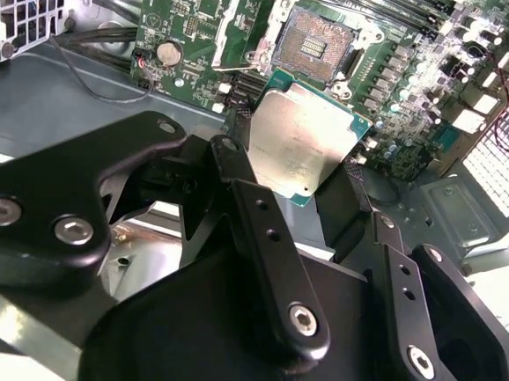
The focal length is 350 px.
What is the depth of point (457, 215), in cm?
27.6
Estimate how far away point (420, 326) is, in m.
0.076
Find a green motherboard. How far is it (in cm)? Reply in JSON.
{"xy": [395, 37], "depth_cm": 29.1}
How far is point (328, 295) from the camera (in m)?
0.082
